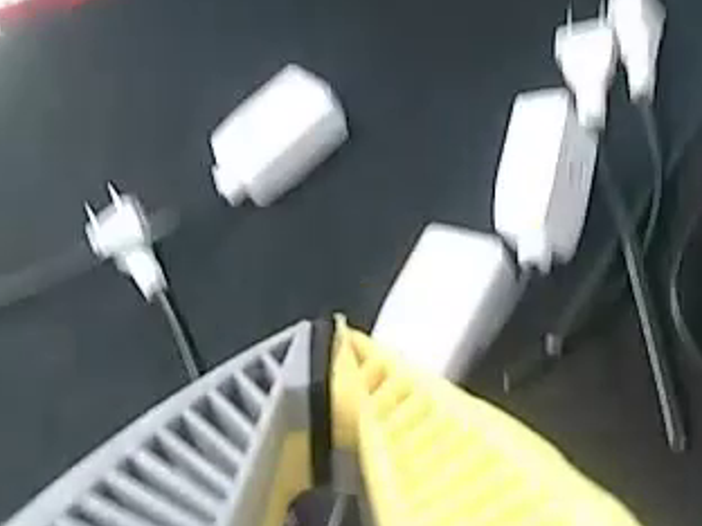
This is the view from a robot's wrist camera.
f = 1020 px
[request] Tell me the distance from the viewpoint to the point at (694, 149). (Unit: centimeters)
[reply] 32.3 centimeters.
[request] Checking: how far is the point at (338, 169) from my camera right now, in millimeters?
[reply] 372 millimeters.
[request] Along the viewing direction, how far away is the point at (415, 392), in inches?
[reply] 4.5 inches.
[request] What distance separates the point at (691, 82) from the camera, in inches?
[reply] 13.2 inches.
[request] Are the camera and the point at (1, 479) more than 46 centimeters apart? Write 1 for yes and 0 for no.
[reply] 0
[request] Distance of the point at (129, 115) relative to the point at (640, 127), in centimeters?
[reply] 21.1 centimeters.
